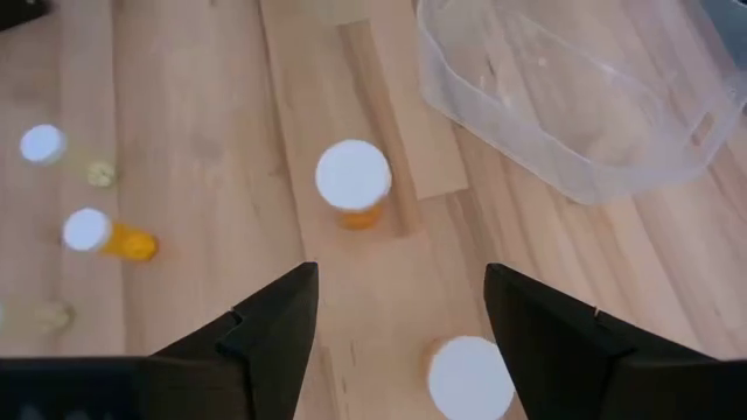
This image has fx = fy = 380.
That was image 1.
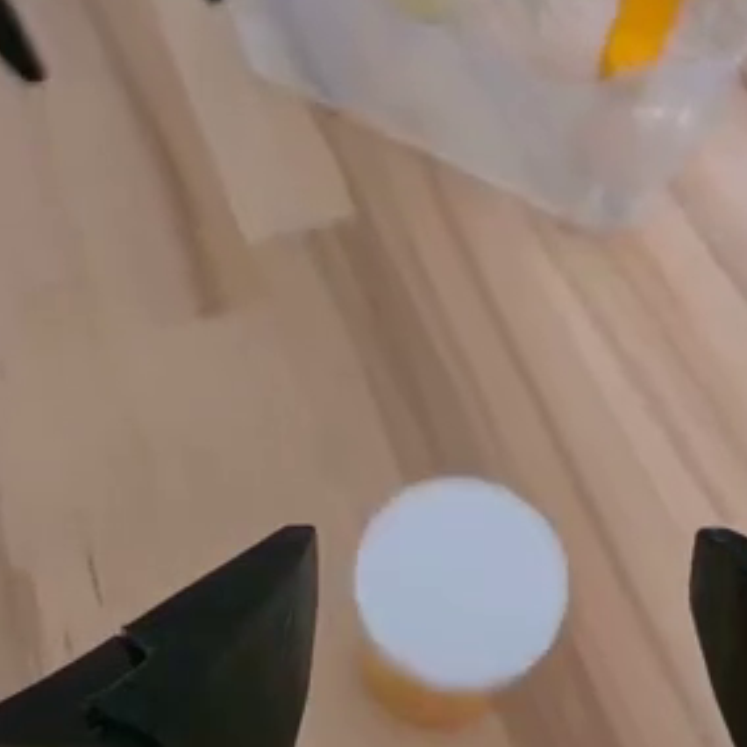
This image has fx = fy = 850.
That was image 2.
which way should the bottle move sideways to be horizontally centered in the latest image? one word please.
Left.
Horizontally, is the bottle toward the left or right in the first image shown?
Left.
